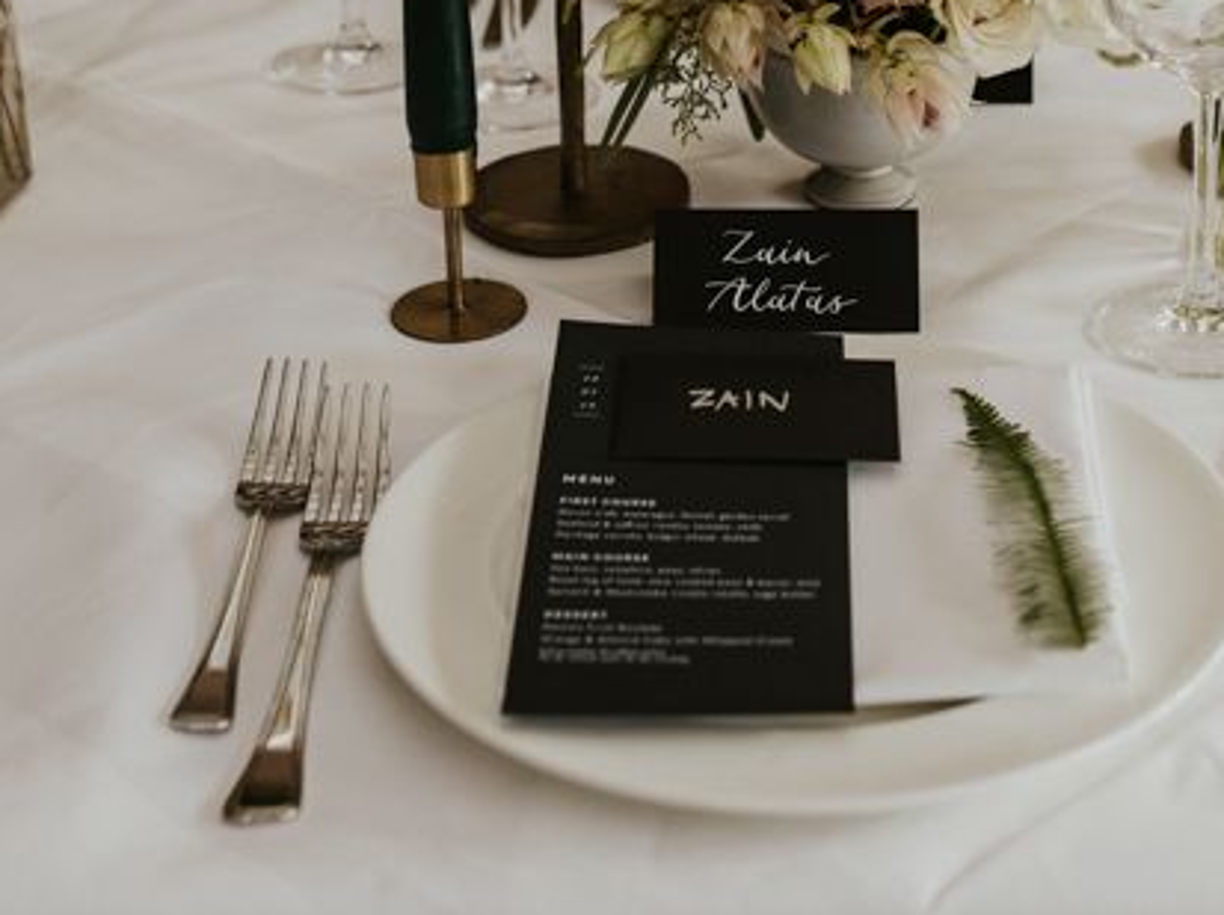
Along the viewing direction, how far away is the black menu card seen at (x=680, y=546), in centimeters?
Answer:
116.3
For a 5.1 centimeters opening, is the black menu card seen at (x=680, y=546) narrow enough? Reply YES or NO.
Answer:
NO
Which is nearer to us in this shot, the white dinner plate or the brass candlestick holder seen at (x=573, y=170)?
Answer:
white dinner plate
